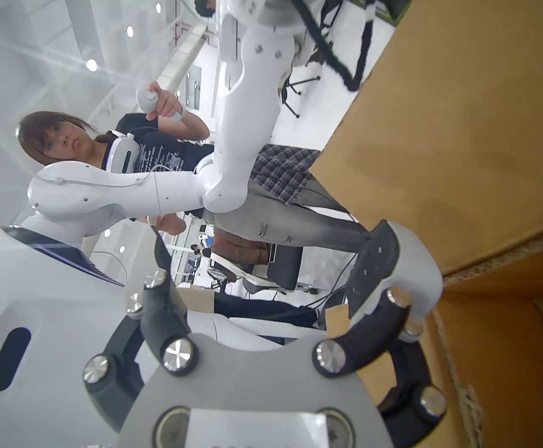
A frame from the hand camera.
What's the camera's distance to pixel (374, 307)? Round it.
From the viewpoint of this photo, pixel (374, 307) is 7 cm away.
farther from camera: pixel (453, 333) or pixel (159, 298)?
Of the pair pixel (453, 333) and pixel (159, 298), the one farther out is pixel (453, 333).
Pick the farther one: pixel (162, 40) or pixel (418, 220).
Of pixel (162, 40) and pixel (418, 220), the more remote from the camera is pixel (162, 40).
